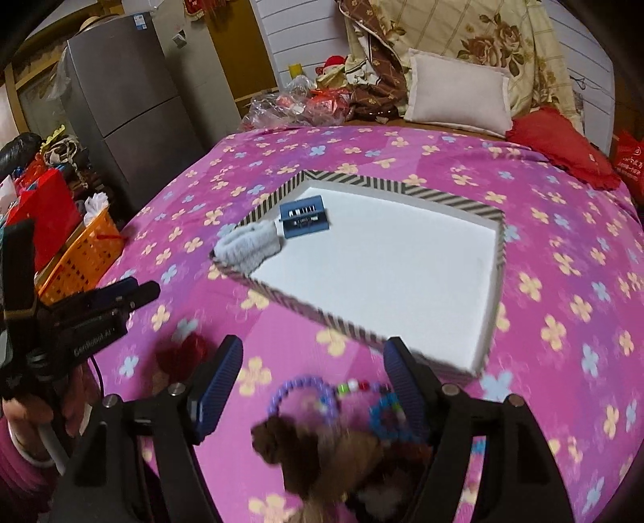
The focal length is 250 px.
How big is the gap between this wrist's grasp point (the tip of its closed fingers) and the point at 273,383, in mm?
113

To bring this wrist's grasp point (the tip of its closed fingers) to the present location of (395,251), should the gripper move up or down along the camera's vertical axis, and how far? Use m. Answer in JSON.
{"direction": "up", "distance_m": 0.065}

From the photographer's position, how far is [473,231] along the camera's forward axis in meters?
0.27

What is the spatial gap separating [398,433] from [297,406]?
3.57 inches

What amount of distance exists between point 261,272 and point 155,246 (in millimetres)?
300

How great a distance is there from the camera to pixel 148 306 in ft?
1.07

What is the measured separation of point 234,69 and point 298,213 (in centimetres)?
133.4

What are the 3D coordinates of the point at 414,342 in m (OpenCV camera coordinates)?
(0.095, 0.062, 0.207)

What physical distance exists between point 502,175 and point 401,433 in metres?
0.48

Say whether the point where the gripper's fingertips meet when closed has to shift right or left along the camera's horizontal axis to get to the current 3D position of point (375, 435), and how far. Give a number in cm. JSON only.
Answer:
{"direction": "right", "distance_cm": 5.0}

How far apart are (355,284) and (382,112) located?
779mm

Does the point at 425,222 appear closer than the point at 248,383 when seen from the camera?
No

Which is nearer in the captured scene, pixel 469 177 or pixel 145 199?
pixel 469 177

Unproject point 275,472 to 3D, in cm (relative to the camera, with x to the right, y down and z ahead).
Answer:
(-3.0, 16.6, 15.6)

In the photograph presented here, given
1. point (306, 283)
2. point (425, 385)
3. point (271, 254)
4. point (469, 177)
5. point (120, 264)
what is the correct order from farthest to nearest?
point (120, 264), point (469, 177), point (271, 254), point (306, 283), point (425, 385)

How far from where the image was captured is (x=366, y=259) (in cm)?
28.5

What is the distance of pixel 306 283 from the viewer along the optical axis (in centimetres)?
28.3

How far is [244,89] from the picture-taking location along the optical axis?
108.9cm

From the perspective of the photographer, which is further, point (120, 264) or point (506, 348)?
point (120, 264)

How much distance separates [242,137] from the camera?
29.95 inches

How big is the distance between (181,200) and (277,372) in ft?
1.79

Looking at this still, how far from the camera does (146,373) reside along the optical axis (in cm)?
24.7

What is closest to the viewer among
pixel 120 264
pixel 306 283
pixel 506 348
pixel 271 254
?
pixel 506 348

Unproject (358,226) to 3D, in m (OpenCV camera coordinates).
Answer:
(0.065, -0.067, 0.327)

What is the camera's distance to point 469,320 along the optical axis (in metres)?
0.20

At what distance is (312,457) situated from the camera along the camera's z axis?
139mm

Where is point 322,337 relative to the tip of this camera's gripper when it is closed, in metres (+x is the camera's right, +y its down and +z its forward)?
(0.011, 0.024, 0.106)
